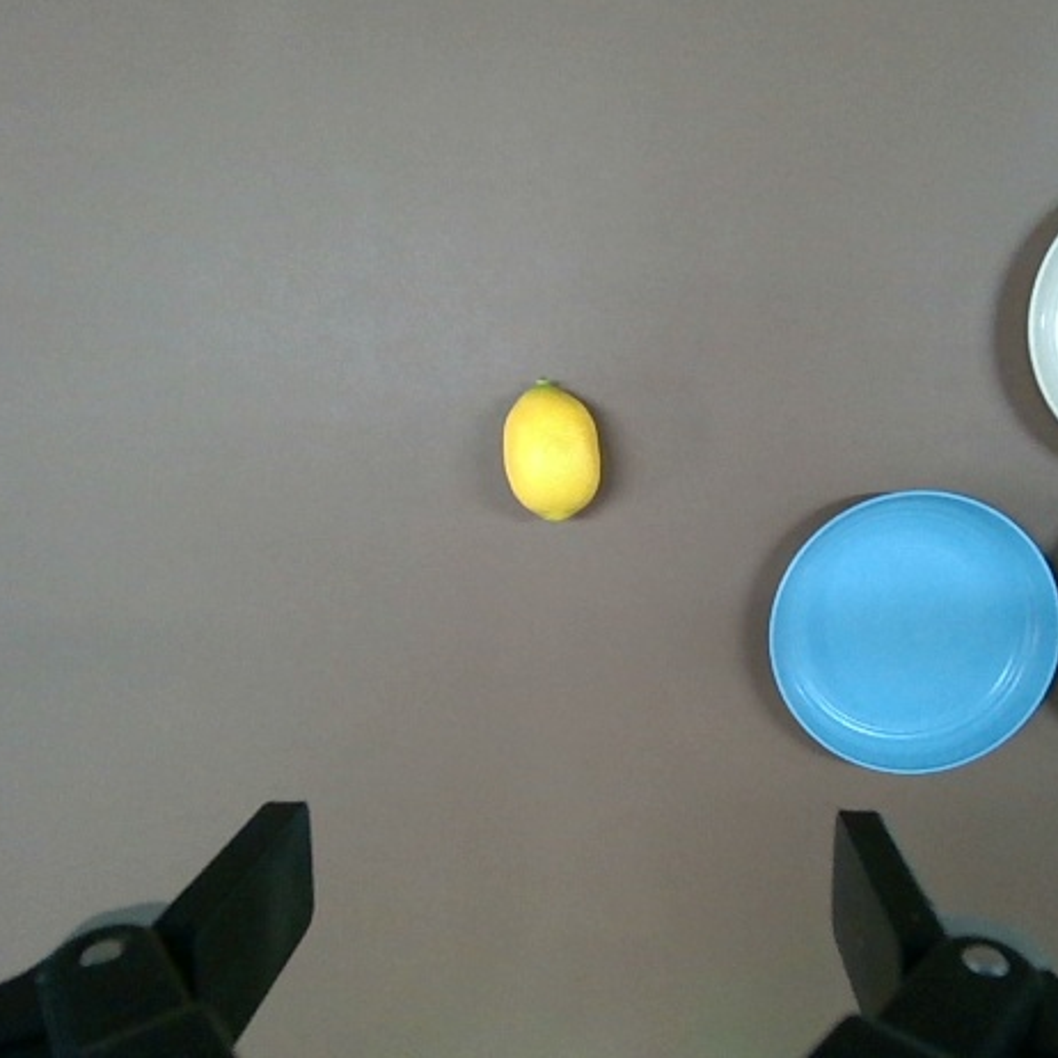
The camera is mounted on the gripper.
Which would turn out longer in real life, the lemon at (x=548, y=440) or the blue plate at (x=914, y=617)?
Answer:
the blue plate
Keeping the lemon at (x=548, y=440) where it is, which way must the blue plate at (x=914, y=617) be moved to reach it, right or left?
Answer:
left
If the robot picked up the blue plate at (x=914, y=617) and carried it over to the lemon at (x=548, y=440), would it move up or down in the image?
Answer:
up
